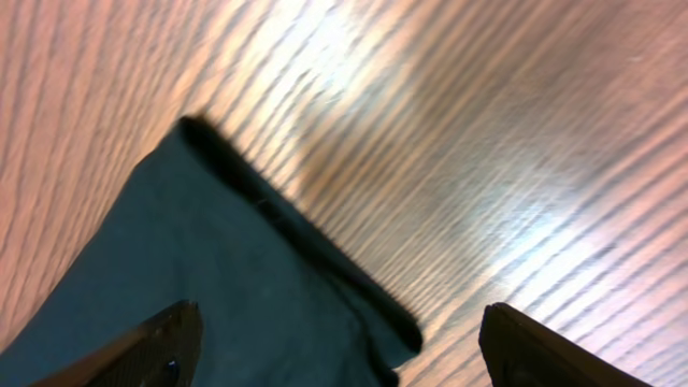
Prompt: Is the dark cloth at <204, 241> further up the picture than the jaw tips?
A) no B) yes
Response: B) yes

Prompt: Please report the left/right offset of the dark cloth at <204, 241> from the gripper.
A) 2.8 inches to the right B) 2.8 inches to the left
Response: B) 2.8 inches to the left

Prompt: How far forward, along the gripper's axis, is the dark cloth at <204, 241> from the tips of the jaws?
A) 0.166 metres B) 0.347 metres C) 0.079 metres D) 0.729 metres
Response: C) 0.079 metres

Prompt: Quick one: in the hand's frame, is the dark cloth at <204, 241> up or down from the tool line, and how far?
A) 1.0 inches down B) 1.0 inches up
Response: A) 1.0 inches down

